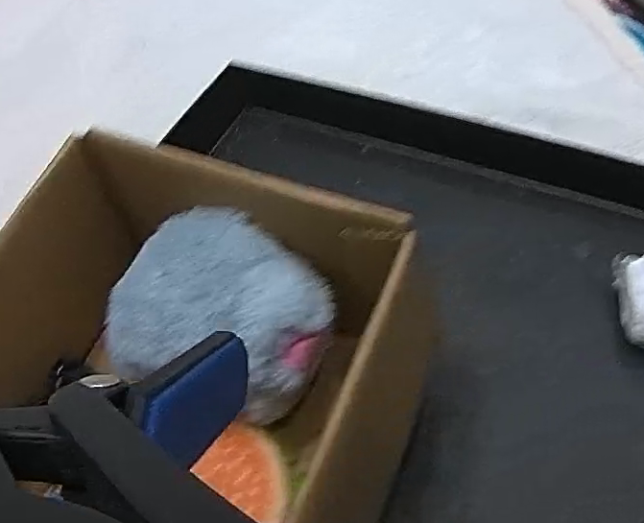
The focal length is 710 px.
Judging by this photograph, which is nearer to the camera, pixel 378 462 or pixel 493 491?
pixel 378 462

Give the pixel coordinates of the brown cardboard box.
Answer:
[374,371]

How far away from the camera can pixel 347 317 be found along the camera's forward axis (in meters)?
0.288

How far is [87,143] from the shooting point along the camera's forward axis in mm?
283

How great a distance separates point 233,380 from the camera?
125 millimetres

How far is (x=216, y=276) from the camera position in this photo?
0.817 feet

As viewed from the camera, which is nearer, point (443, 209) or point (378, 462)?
point (378, 462)

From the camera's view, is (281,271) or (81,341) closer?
(281,271)

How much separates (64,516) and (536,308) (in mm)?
278

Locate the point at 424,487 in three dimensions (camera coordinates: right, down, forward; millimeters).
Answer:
(39, 94, 281)

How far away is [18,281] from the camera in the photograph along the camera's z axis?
0.271m

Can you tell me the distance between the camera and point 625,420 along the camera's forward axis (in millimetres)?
278

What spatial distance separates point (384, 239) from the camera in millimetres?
240

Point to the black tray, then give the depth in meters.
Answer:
(509, 304), 0.319 meters

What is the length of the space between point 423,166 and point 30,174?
24.4 cm

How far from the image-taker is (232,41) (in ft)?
1.519

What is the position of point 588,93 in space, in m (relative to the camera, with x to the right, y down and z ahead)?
(0.152, -0.096, 0.380)

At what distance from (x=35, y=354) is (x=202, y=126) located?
0.163 m

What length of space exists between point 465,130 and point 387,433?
169mm
